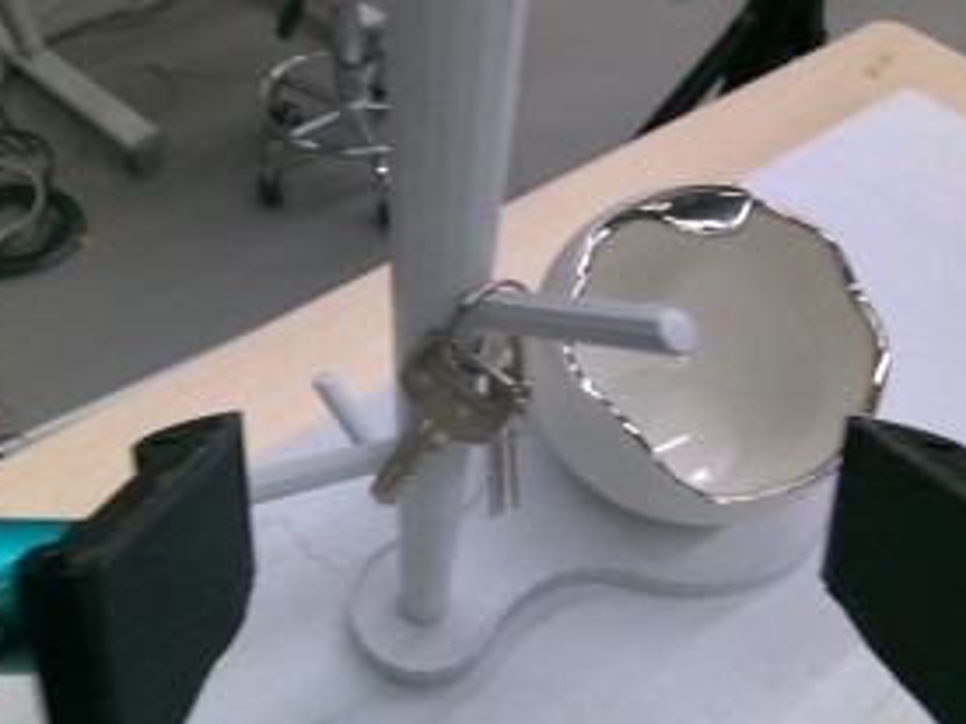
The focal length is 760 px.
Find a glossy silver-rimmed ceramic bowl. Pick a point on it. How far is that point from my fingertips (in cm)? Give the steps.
Where the fingertips would meet: pixel (530, 470), depth ~ 11.4 cm
Glossy silver-rimmed ceramic bowl: pixel (698, 435), depth ~ 34.7 cm
Forward = object depth - fingertip depth = 34.7 - 11.4 = 23.3 cm
Right of the fingertips ~ 9.7 cm
Down from the fingertips ~ 0.0 cm
Total distance = sqrt(forward**2 + right**2 + down**2) = sqrt(23.3**2 + 9.7**2 + 0.0**2) = 25.2 cm
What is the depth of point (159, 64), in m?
1.606
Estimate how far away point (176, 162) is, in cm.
143.9
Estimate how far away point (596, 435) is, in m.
0.274
